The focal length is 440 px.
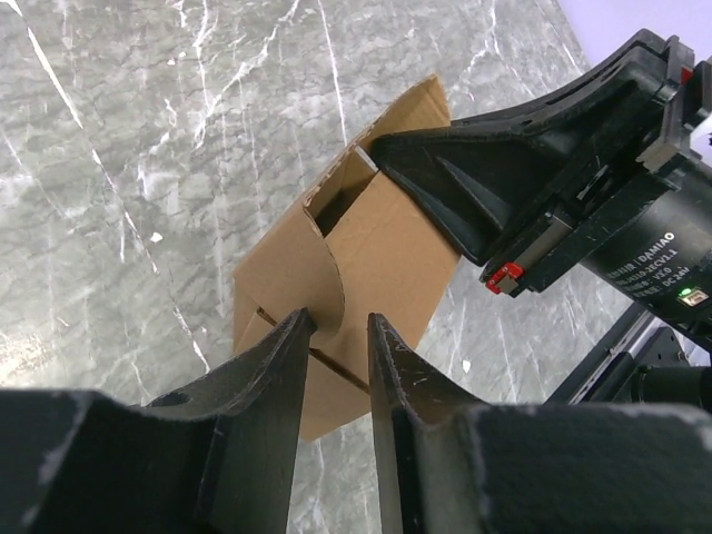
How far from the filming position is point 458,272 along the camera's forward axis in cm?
36.7

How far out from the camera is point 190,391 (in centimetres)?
8.1

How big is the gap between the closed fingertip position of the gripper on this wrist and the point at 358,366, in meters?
0.031

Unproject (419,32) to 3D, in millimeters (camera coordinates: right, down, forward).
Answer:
(63, -228, 416)

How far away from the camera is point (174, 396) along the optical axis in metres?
0.077

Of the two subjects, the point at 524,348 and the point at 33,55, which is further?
the point at 524,348

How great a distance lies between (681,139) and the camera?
126mm

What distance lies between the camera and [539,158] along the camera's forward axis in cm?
17.1

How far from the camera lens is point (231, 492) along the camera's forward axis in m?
0.063

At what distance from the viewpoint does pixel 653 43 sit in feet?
0.493

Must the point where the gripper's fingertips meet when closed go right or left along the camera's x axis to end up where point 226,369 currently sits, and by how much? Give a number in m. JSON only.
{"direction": "left", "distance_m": 0.022}

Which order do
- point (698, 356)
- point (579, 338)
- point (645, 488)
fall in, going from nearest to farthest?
point (645, 488) → point (579, 338) → point (698, 356)

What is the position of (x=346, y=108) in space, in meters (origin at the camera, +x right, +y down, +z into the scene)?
(-0.006, -0.129, 0.349)

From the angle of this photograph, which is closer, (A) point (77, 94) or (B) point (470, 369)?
(A) point (77, 94)

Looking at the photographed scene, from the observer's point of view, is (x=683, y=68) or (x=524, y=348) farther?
(x=524, y=348)

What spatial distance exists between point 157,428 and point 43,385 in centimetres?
22.1

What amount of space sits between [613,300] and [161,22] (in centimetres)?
49.1

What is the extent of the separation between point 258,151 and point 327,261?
0.183m

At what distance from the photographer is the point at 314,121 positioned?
0.330 meters

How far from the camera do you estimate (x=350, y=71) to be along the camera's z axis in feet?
1.184

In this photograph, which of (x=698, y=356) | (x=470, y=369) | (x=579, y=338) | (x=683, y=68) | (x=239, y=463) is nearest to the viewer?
(x=239, y=463)

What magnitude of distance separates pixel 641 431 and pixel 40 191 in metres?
0.281

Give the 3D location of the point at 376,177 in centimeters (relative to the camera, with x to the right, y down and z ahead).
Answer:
(1.1, -4.6, 21.9)

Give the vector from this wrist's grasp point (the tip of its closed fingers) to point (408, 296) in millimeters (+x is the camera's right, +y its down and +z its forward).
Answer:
(30, -6, 41)

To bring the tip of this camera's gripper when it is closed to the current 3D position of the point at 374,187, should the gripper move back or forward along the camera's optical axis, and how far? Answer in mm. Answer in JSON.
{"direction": "forward", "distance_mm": 66}

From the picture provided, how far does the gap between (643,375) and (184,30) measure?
1.671 ft

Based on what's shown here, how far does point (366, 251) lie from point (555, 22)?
0.538m
